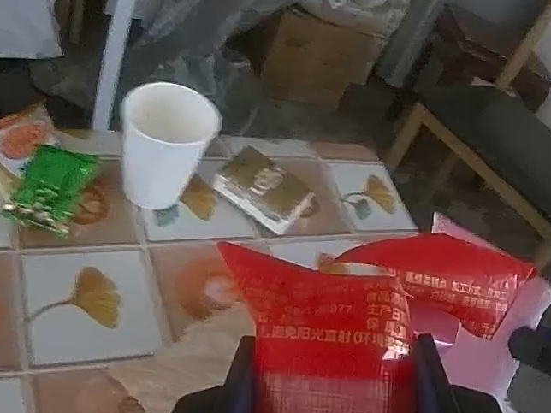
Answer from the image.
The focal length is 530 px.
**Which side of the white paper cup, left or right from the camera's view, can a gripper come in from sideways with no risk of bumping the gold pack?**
left

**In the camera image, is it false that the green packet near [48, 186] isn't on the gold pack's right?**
no

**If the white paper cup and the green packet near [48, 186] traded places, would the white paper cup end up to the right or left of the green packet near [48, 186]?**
left

